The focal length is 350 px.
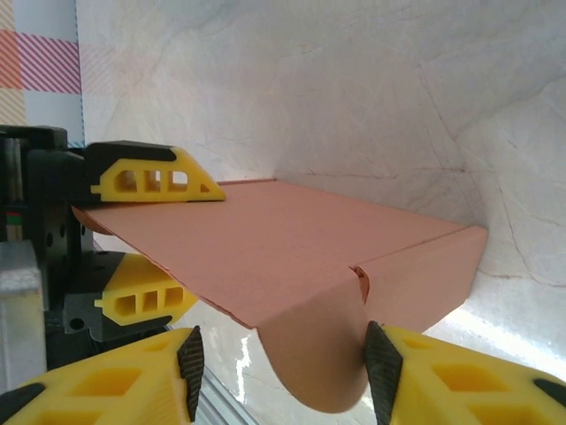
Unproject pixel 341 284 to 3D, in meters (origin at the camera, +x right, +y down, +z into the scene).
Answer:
(0.017, 0.019, 0.095)

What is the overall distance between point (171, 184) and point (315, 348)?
0.116m

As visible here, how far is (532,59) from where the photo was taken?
0.144m

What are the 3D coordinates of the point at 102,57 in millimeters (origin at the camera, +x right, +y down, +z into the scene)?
(-255, -224, 496)

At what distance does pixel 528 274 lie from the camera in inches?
6.14

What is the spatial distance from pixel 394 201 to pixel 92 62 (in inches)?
21.01

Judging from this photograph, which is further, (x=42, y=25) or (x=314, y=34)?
(x=42, y=25)

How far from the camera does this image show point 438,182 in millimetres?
179

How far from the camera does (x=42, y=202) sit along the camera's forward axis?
14.3 cm

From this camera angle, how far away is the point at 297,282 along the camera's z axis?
0.095m

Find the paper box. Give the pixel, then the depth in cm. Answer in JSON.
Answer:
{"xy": [266, 249], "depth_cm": 11.9}

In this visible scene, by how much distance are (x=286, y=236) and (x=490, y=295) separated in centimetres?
11.1

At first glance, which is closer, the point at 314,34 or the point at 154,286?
the point at 154,286

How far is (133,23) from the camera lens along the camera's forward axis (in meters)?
0.407

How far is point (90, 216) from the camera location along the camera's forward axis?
14.7cm

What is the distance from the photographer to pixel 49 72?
23.22 inches

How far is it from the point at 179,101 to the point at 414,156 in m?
0.258
